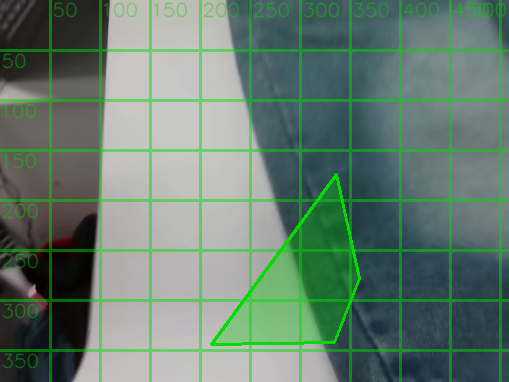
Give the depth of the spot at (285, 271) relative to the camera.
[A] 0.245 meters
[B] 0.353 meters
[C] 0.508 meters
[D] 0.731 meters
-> A
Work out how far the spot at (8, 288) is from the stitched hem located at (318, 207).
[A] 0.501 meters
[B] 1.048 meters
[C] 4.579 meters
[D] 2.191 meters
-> A
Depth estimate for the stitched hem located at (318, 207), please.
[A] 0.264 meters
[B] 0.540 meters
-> A
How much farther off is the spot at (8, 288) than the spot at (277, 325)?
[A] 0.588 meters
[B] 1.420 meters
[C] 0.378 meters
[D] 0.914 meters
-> C
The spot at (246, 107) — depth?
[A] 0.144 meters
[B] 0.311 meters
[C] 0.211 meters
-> B
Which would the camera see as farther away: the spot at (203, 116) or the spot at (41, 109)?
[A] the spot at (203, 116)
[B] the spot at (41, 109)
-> B
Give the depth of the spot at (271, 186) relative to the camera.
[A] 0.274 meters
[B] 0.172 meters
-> A
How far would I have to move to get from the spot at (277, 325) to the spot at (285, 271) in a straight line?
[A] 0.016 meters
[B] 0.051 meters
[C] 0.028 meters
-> C
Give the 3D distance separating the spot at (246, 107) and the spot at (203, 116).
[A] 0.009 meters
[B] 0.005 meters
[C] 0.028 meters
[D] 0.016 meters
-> C
